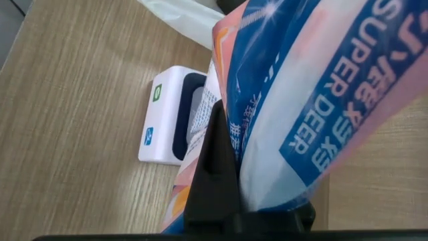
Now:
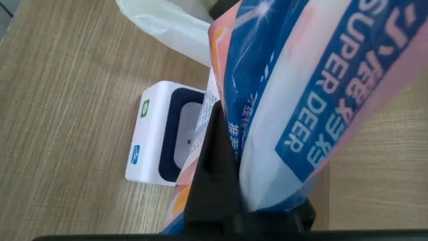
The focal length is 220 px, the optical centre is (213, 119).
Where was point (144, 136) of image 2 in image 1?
[158, 119]
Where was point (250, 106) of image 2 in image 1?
on the gripper
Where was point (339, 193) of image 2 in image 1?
[339, 180]
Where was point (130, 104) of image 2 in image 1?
[141, 89]
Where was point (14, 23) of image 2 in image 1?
[32, 8]
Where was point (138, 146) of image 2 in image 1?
[151, 128]
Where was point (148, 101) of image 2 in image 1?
[160, 85]
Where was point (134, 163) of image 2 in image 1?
[148, 144]
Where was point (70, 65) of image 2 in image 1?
[85, 50]
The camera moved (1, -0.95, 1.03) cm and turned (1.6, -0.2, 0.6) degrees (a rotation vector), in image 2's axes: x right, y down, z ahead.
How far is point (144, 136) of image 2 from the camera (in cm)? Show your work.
Match in image 1: (158, 119)
Lens distortion: small
Without the rotation = (158, 119) rotated by (-1.6, 0.2, -0.6) degrees = (159, 126)
Shift in x = 159 - 144 = 15 px
Pixels from centre = 159 - 213 = -54 px
Depth = (focal length * move right - pixels from centre * move ahead) / shift = (220 * 1 - (-54) * 1.03) / 15 = (220 - (-55.62)) / 15 = 275.62 / 15 = 18.4 cm
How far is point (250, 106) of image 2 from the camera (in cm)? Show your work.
Match in image 1: it moves with the camera, so can't triangulate
Depth by eye: about 7.1 cm
